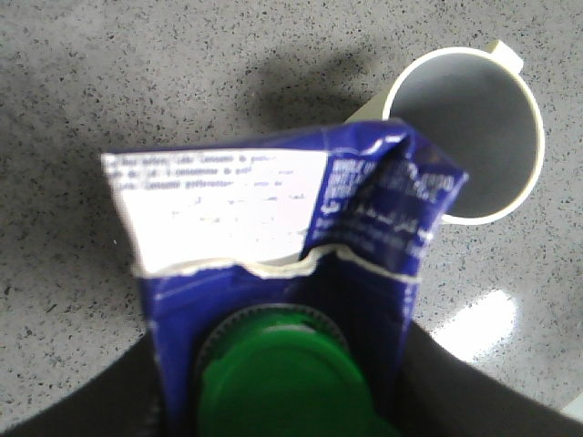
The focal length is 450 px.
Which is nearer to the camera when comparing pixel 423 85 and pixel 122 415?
pixel 122 415

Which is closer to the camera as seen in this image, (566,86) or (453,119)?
(453,119)

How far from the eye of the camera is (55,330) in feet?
0.84

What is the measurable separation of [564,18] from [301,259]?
35.7 centimetres

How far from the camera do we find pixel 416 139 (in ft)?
0.26

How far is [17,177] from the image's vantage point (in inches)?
10.21

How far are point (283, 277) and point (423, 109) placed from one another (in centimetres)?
21.3

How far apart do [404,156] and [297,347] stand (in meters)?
0.04

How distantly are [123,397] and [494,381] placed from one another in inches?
2.22

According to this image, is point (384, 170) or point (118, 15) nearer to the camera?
point (384, 170)

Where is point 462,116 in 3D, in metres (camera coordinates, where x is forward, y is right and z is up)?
(0.249, 0.094, 0.045)

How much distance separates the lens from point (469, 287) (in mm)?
306

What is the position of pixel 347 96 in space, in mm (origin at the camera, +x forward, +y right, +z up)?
(310, 38, 70)

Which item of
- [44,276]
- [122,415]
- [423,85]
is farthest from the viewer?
[44,276]

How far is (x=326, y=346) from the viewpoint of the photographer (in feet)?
0.24

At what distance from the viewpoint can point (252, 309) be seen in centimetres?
8.1

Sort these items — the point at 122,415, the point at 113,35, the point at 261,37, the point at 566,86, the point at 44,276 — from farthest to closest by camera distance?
the point at 566,86, the point at 261,37, the point at 113,35, the point at 44,276, the point at 122,415

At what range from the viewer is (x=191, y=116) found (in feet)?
0.94

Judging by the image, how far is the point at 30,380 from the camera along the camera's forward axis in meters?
0.25

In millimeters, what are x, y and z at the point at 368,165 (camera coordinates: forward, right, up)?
(79, 14, 6)

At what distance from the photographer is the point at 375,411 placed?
0.272ft

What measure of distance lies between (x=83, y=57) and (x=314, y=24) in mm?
151

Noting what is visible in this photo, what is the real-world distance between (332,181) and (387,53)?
0.864 feet
